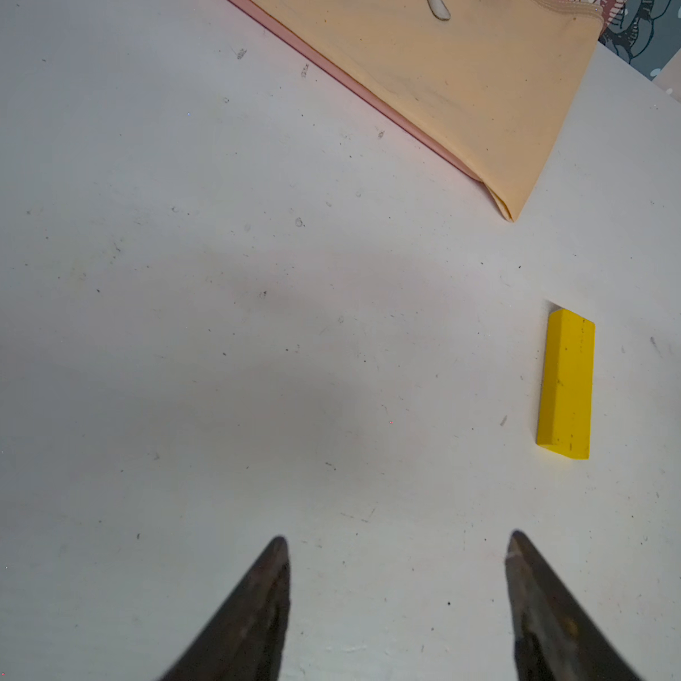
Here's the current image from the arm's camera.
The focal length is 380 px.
1. Would the yellow block at [569, 344] make it through a 5 cm-wide passage?
yes
2. Roughly how long would you say the yellow block at [569, 344] is? Give it in cm. Just the number.
9.2
3. I'd like the distance from the camera to the yellow block at [569, 344]. Give it in cm. Just the number.
25.8
